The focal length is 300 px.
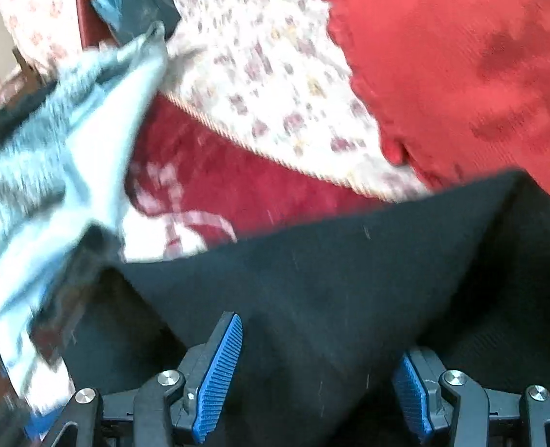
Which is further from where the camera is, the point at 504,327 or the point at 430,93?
the point at 430,93

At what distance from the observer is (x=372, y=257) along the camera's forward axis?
129 mm

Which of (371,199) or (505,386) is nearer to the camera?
(505,386)

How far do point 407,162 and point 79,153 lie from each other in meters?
0.375

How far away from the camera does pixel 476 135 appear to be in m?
0.159

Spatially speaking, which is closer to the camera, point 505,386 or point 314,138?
point 505,386

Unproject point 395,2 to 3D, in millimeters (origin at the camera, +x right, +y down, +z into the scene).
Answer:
(75, -152, 149)

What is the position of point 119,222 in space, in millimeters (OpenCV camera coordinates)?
(-181, -3, 313)

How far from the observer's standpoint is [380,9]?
0.530ft

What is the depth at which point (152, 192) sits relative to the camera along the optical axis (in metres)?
0.333

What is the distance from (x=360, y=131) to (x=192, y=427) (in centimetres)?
34.0

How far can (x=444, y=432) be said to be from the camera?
0.054m

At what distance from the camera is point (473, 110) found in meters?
0.151

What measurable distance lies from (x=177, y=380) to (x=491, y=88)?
21.3 cm

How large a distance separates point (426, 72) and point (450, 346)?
6.63 inches

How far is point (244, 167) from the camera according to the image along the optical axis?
304 millimetres

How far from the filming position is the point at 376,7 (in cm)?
16.3

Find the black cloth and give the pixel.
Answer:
[327, 287]
